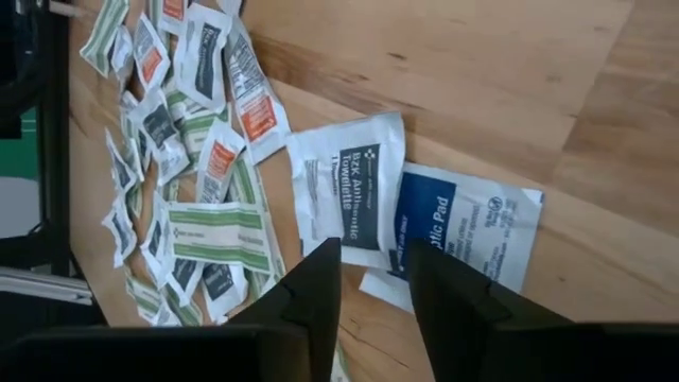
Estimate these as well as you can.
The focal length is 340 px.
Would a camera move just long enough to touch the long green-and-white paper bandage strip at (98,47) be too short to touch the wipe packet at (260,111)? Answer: no
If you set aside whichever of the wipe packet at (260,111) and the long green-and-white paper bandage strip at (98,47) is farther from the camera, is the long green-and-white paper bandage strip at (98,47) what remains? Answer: no
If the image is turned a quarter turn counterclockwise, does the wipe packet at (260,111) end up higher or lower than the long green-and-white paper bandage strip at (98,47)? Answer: higher
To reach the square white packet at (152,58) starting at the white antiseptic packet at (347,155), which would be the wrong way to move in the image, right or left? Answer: right
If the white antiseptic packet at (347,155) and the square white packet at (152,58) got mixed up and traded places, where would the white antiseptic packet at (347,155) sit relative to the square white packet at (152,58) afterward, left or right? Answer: left
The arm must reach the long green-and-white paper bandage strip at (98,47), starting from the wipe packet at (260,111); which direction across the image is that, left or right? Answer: left
